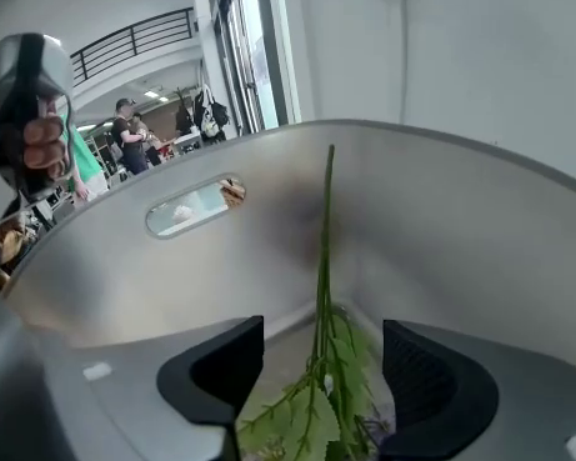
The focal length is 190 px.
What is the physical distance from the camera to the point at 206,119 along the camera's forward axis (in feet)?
9.963

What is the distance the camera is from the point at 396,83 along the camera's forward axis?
239mm

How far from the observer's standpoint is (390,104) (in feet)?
0.895

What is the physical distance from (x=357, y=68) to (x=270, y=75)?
1.270 meters

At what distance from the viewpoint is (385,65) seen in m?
0.238

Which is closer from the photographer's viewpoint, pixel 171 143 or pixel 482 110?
pixel 482 110

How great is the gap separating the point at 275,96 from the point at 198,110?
2753 millimetres

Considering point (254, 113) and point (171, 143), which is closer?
point (254, 113)

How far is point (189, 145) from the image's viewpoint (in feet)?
9.270

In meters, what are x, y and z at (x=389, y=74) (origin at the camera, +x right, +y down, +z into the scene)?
(0.166, -0.280, 0.242)

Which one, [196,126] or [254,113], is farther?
[196,126]

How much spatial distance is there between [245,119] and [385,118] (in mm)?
2999

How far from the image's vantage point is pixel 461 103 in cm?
16.0

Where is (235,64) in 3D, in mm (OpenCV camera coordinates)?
(-837, -2308, 2155)

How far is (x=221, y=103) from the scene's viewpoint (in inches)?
126.18

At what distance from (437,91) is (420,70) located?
0.046 m

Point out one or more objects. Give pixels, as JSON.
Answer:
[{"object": "flowers", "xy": [321, 409]}]

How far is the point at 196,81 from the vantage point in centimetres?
345.0
